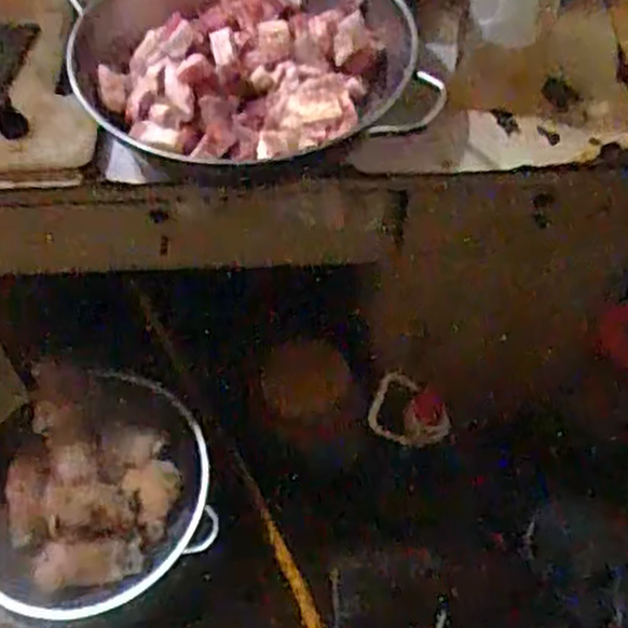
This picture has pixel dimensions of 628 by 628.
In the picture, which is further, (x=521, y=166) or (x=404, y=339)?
(x=404, y=339)

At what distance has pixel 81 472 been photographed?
3.469ft

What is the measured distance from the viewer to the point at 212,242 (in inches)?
33.39

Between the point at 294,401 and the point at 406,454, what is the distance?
0.539ft

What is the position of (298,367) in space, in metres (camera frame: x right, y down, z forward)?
(-0.020, 0.069, 1.044)

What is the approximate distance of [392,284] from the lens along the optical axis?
37.02 inches

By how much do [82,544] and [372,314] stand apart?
0.455 metres

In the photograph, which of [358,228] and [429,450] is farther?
[429,450]

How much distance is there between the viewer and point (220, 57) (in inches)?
29.63

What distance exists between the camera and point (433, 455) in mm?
1063

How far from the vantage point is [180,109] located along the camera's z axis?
0.745 metres

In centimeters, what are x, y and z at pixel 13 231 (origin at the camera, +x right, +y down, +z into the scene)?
(-32.7, -9.0, 86.4)

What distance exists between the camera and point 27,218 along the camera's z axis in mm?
834

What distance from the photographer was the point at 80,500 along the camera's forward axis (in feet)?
3.244

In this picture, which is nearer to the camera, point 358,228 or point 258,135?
point 258,135

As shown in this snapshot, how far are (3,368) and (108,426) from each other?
0.152m

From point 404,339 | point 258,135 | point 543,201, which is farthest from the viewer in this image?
point 404,339

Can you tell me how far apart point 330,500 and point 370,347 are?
0.233m

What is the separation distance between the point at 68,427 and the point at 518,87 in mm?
695

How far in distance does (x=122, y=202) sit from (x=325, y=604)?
632mm

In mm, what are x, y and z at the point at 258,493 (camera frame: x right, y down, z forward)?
(-76, 246, 1118)

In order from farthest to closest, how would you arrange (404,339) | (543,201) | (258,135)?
1. (404,339)
2. (543,201)
3. (258,135)

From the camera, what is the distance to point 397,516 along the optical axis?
42.67 inches
